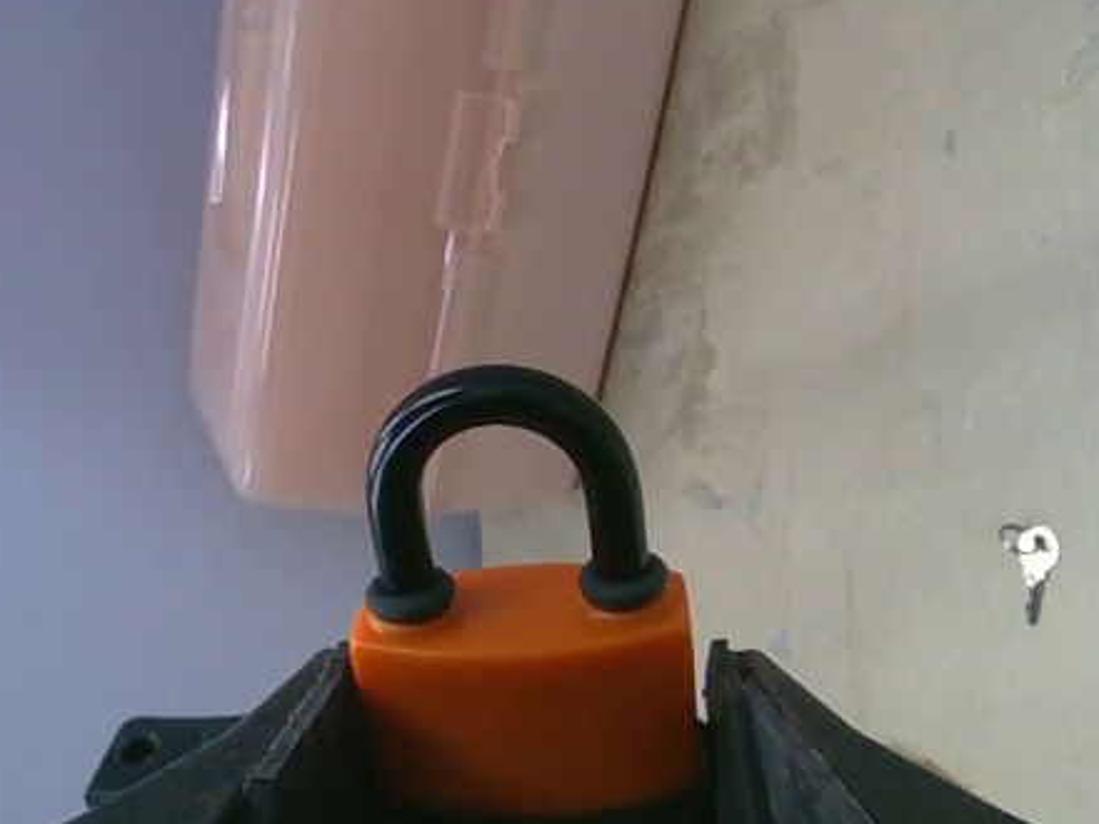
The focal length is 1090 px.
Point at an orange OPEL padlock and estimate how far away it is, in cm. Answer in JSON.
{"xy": [523, 662], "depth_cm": 12.6}
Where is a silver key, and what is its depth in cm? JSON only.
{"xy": [1030, 543], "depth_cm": 39.0}
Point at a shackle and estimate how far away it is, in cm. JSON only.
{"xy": [478, 398], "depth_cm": 12.0}
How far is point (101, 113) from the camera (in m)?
0.781
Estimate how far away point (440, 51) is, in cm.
53.1
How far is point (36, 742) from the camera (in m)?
0.685
